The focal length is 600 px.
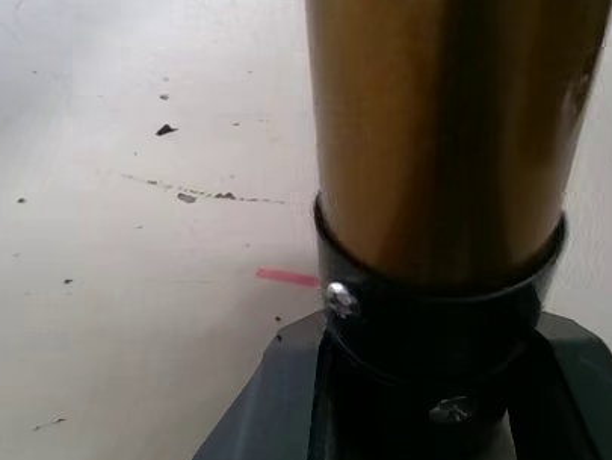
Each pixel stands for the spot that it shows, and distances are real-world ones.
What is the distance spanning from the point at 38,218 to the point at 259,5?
0.10 metres

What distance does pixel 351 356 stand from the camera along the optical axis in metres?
0.07

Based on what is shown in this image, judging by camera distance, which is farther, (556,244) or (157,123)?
(157,123)

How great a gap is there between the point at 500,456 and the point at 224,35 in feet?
0.47

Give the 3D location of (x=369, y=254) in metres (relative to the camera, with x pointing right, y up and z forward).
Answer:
(0.007, -0.003, 0.064)

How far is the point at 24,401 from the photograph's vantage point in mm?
99

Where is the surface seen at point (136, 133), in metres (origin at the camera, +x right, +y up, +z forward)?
(-0.040, 0.023, 0.149)

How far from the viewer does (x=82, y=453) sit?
9.2 cm

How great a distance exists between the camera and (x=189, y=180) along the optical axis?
0.14 meters

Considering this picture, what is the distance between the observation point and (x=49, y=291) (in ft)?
0.38

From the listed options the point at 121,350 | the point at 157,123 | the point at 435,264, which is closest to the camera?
the point at 435,264

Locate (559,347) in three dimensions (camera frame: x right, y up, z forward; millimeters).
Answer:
(31, -14, 70)

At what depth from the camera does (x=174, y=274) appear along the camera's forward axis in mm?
118

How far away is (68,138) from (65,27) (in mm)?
55

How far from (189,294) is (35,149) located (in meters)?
0.06

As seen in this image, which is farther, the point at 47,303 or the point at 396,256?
the point at 47,303

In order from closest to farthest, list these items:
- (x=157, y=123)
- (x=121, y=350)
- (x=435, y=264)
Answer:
(x=435, y=264) < (x=121, y=350) < (x=157, y=123)

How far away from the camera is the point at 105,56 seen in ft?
0.57

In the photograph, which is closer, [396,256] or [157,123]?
[396,256]

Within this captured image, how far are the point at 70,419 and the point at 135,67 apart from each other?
0.347 ft

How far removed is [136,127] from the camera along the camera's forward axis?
0.15 meters

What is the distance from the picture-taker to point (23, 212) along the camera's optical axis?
0.429ft

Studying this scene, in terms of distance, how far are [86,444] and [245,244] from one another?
47 mm
